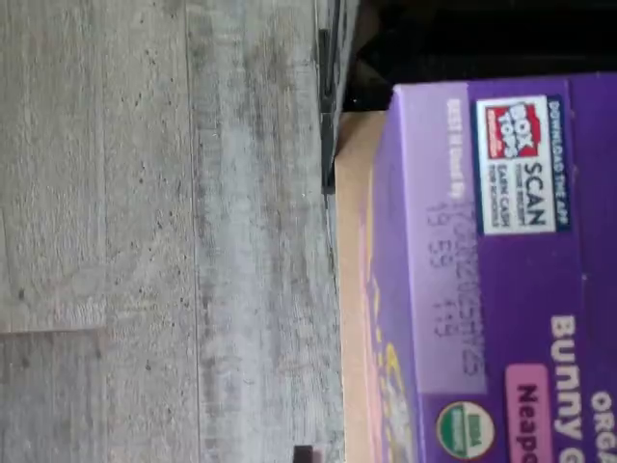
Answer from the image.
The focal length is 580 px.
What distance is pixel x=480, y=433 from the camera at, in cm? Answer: 10.7 cm from the camera.
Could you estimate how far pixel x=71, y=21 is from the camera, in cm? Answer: 38.7 cm from the camera.
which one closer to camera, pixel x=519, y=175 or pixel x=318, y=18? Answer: The nearer one is pixel x=519, y=175.
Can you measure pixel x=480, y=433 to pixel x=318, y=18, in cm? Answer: About 34.2 cm.
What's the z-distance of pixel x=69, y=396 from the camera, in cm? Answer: 36.7 cm, roughly.
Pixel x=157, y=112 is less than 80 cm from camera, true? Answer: Yes
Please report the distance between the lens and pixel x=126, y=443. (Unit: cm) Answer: It's about 36.5 cm away.
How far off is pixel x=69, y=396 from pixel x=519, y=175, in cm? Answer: Estimated: 34.1 cm.
